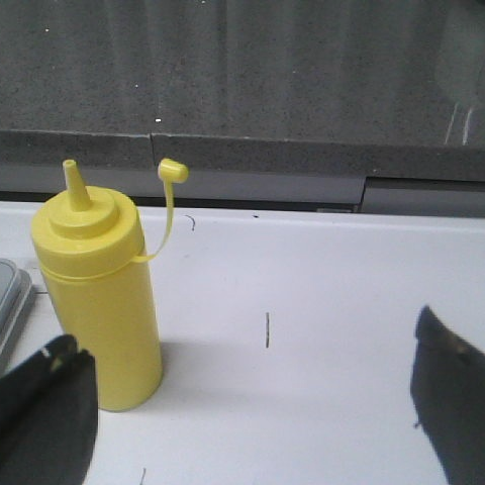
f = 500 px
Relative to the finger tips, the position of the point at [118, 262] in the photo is higher.
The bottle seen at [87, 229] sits 18cm from the gripper's fingertips.
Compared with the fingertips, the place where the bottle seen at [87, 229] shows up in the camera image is higher.
